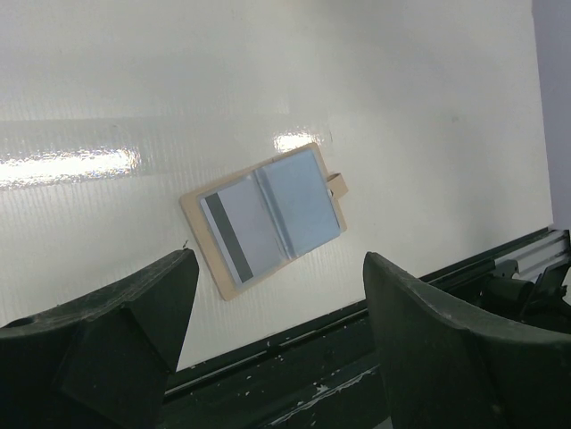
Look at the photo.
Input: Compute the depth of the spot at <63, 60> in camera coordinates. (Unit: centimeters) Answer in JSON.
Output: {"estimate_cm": 25.6}
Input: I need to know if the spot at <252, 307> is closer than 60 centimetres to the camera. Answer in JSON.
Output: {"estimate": true}
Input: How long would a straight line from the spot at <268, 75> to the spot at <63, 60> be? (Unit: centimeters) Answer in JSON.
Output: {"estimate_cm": 17.2}
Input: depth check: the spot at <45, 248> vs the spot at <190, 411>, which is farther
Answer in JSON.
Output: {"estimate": "spot at <190, 411>"}
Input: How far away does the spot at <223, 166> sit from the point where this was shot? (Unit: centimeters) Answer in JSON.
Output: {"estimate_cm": 32.0}
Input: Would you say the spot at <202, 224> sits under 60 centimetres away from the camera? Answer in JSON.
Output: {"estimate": true}
